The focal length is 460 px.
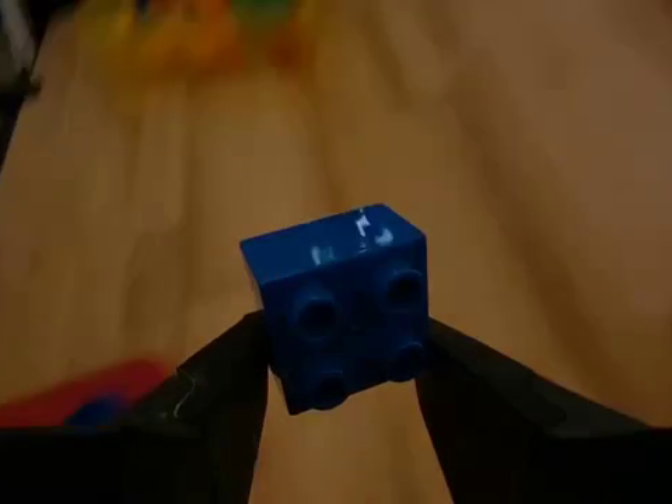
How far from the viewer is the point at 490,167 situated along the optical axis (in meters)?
0.39

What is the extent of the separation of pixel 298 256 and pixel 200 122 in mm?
406

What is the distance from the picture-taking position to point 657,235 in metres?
0.34

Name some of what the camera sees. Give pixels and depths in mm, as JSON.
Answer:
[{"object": "small blue block", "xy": [343, 304], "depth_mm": 89}]

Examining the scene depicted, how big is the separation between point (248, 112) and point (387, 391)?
0.996 feet

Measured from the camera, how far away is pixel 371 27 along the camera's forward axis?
51.6 centimetres

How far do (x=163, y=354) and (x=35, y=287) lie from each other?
5.39 inches

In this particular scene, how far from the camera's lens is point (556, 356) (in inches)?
11.78

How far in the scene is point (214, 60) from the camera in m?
0.48

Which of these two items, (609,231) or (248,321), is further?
(609,231)

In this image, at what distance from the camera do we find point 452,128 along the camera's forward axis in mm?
418

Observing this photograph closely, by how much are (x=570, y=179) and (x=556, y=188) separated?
0.58 inches

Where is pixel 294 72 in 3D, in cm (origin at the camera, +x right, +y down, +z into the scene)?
(-4.5, -19.1, 48.2)

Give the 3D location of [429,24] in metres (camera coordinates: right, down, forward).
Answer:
(0.101, -0.249, 0.507)

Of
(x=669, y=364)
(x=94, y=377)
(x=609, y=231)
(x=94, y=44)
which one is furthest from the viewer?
(x=94, y=44)

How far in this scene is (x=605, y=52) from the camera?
0.46m

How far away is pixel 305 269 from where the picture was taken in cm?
8.5

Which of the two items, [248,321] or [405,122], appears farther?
[405,122]
